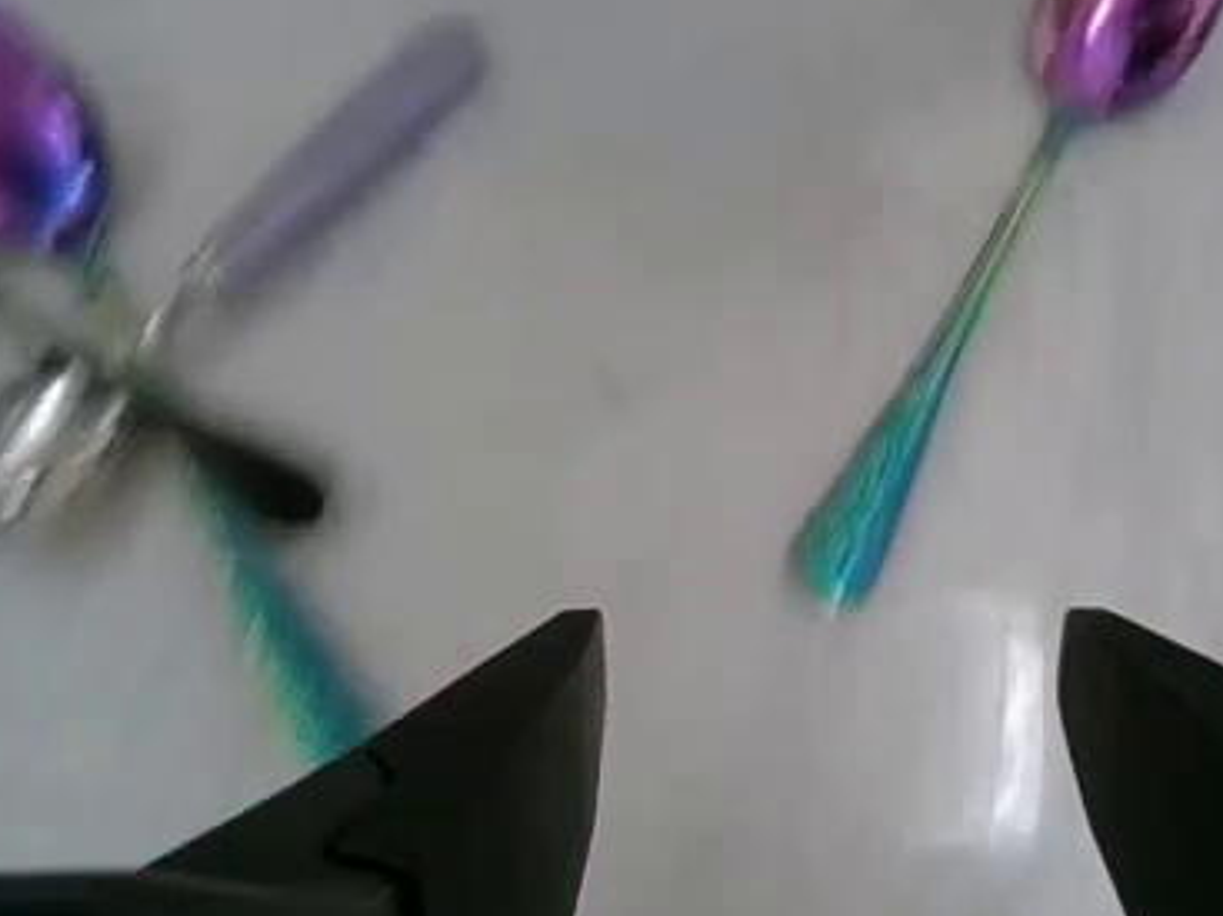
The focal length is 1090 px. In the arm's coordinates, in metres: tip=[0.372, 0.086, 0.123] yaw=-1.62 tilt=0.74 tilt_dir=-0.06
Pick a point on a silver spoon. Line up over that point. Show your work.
Silver spoon: at (38, 434)
Going straight down, the gripper lands at: (784, 783)
Offset right in the picture ≈ -0.158 m
Offset up in the picture ≈ 0.067 m
Picture right, in the arm's axes = (cos(yaw), sin(yaw)) = (cos(-1.62), sin(-1.62)) = (-0.049, -0.999)
Picture up, in the arm's axes = (-sin(yaw), cos(yaw)) = (0.999, -0.049)
Move = offset right × picture right + offset up × picture up = -0.158 × (-0.049, -0.999) + 0.067 × (0.999, -0.049) = (0.075, 0.155) m
Target = tip + move = (0.372, 0.086) + (0.075, 0.155) = (0.447, 0.241) m
Length of the move = √(0.075² + 0.155²) = 0.172 m
Already lined up (within 0.02 m)? 0.172 ≥ 0.02, so no
